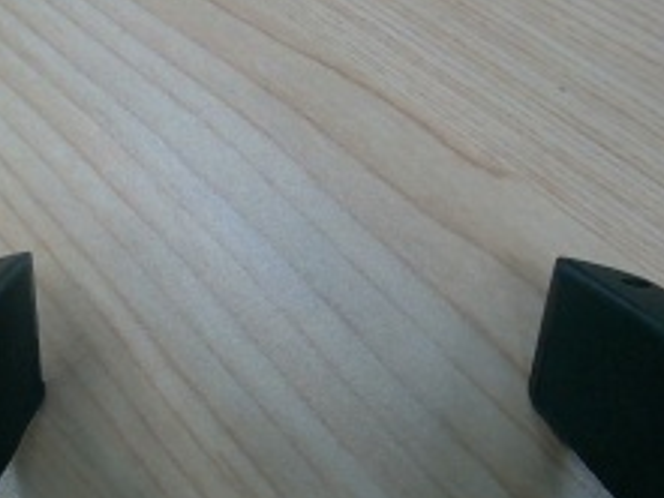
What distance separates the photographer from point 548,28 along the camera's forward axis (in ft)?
0.50

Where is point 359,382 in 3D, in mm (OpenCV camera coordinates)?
(4, 21, 105)

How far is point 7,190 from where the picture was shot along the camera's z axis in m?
0.11

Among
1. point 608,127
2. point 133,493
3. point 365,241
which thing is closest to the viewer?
point 133,493

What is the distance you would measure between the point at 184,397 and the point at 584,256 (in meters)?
0.07

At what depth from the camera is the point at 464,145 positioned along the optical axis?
13.2cm

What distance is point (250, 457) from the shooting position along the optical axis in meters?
0.10

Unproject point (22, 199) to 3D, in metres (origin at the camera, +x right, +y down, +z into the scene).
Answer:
(-0.056, -0.009, 0.113)

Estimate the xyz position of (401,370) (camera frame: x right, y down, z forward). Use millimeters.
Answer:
(11, 20, 107)

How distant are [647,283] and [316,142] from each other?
63mm

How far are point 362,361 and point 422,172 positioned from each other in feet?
0.13

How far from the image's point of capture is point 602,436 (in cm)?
8.3

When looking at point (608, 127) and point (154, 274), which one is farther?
point (608, 127)

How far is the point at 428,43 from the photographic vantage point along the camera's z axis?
0.14 metres

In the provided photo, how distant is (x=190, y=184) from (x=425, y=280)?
45 millimetres

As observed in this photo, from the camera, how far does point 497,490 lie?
0.10 m

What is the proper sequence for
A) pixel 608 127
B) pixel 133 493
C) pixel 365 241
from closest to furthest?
pixel 133 493 → pixel 365 241 → pixel 608 127

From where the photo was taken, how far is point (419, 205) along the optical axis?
0.406 ft

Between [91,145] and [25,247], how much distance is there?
24mm

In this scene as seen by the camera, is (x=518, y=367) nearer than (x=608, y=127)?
Yes

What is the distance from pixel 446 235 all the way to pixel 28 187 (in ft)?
0.25

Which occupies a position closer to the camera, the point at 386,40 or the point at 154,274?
the point at 154,274

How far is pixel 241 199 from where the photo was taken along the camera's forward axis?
4.69 inches
